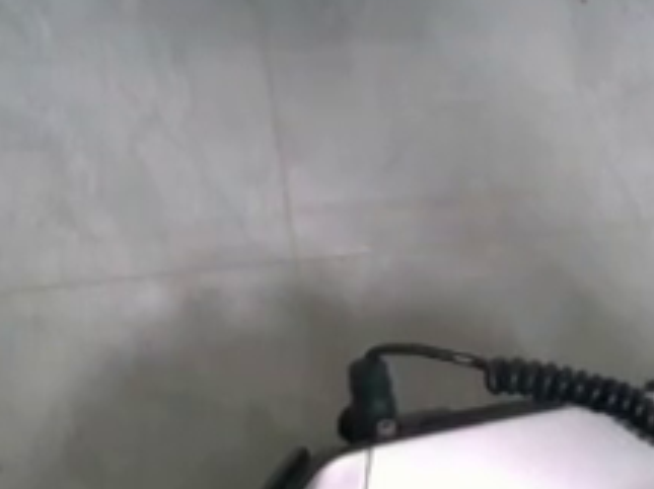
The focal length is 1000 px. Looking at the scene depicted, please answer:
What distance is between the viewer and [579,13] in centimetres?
92.0

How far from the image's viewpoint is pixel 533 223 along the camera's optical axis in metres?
0.862

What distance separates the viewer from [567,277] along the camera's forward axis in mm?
859

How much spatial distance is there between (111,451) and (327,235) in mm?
244

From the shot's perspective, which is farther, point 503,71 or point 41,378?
point 503,71

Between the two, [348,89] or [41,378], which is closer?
[41,378]

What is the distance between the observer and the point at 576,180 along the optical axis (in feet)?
2.890

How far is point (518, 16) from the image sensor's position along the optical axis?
90.5 centimetres

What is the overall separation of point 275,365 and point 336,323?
6.1 centimetres

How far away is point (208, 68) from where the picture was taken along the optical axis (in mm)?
826

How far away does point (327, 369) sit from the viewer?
79.3 cm

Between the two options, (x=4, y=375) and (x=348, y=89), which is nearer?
(x=4, y=375)

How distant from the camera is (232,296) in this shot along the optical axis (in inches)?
31.07

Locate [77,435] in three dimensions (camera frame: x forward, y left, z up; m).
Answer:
(0.737, 0.191, -0.146)

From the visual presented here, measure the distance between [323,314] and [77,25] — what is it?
0.304m

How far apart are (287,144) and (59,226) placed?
196 millimetres

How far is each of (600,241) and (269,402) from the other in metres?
0.320

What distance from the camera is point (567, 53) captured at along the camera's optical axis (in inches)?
35.74

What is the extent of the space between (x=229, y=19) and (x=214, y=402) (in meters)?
0.316

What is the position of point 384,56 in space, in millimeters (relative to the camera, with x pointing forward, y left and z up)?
(866, -46, 156)

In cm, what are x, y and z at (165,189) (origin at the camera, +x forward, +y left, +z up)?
(79.6, 13.1, 4.2)
